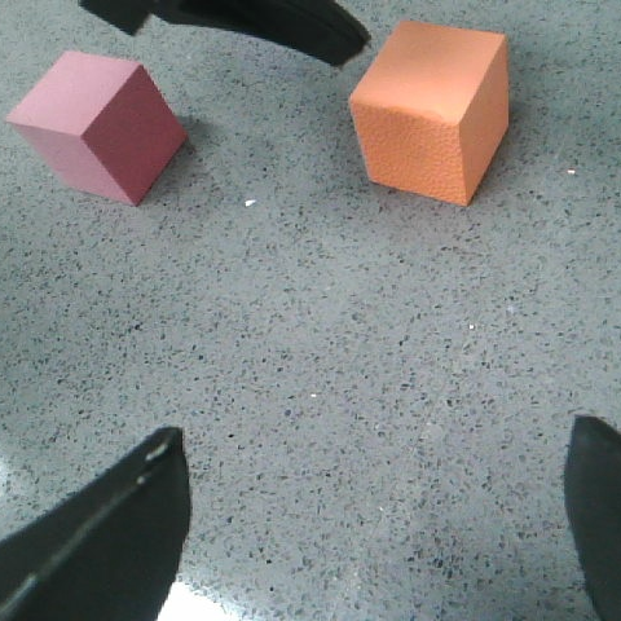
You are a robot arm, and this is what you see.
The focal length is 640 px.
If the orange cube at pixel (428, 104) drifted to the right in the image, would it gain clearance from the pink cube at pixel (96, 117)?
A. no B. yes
B
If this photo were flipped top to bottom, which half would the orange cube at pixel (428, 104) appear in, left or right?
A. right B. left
A
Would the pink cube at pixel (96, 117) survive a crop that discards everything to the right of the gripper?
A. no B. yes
B
